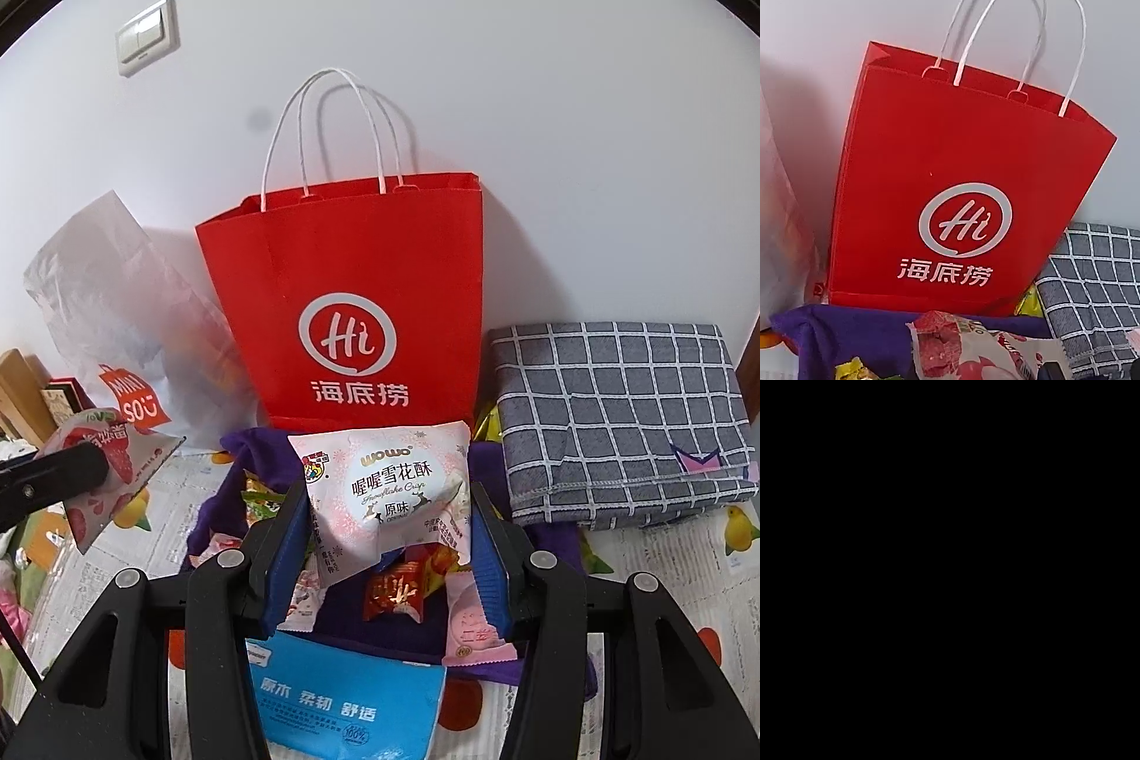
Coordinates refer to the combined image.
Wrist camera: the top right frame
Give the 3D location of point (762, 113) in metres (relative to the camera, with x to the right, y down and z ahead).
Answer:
(-0.145, -0.068, 0.252)

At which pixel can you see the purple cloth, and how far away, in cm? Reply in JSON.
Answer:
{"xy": [851, 336], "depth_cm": 33.2}

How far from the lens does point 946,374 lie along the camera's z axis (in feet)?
0.299

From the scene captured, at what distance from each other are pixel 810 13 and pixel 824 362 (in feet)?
1.066

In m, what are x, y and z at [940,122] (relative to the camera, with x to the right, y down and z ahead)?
(-0.007, -0.050, 0.261)

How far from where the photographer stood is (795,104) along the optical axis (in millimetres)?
331

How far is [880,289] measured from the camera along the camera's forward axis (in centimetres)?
34.5

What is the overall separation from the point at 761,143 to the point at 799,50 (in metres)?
0.108

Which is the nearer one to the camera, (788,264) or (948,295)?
(788,264)

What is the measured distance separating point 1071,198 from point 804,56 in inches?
11.36

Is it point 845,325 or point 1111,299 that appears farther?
point 1111,299

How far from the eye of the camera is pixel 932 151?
27.2cm

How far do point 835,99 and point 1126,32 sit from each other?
322 mm

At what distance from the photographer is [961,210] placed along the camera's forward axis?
1.012ft

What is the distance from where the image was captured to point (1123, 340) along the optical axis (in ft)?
1.285

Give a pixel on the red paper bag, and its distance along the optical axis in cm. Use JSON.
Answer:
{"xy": [956, 201], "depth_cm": 30.3}

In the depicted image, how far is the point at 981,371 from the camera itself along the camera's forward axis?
0.299ft

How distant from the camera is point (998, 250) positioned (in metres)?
0.344

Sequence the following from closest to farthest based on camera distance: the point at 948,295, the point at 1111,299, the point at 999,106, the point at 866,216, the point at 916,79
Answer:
1. the point at 916,79
2. the point at 999,106
3. the point at 866,216
4. the point at 948,295
5. the point at 1111,299
